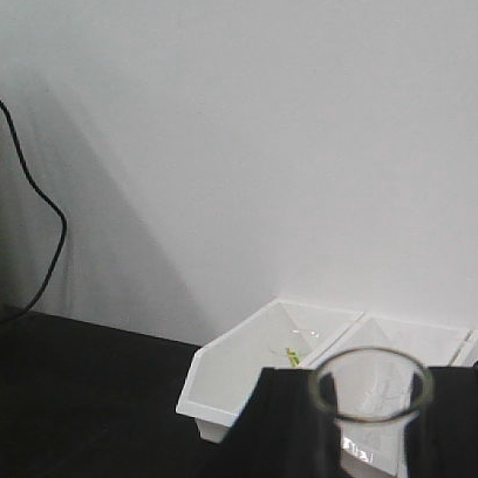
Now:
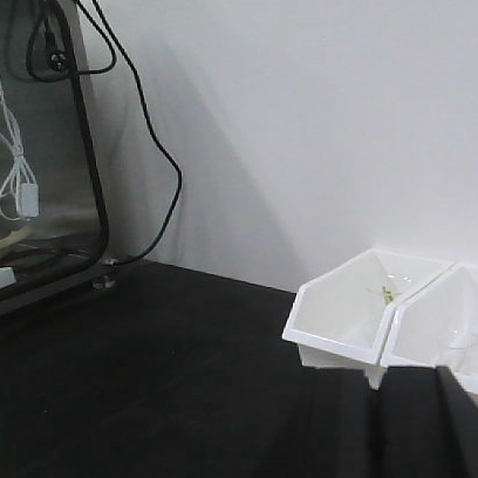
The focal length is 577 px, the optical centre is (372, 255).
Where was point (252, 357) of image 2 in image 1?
[146, 431]
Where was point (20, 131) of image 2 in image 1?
out of view
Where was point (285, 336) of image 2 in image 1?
[179, 410]
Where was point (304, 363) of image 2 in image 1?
[203, 437]
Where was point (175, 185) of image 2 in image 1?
[58, 232]
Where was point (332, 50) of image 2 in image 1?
[225, 94]
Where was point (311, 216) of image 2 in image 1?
[211, 265]
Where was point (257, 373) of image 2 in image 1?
[150, 450]
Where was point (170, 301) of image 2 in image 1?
[55, 364]
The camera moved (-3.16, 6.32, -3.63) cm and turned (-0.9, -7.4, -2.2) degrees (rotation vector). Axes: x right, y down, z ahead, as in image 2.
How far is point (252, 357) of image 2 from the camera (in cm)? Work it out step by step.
Match in image 1: (146, 431)
Lens distortion: small
Corrected for the turn = (146, 431) rotated by (0.9, 7.4, 2.2) degrees = (223, 407)
Shift in y = 407 − 357 = 50 px
Pixels from centre = 407 − 255 = 152 px
Depth = (focal length × move down − pixels from centre × move ahead) / shift = (577 × 6.32 − 152 × (-3.63)) / 50 = (3646.64 − (-551.76)) / 50 = 4198.4 / 50 = 84.0 cm
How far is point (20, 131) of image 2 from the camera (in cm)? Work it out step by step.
Match in image 1: out of view, so can't triangulate
Estimated depth ≈ 97.2 cm
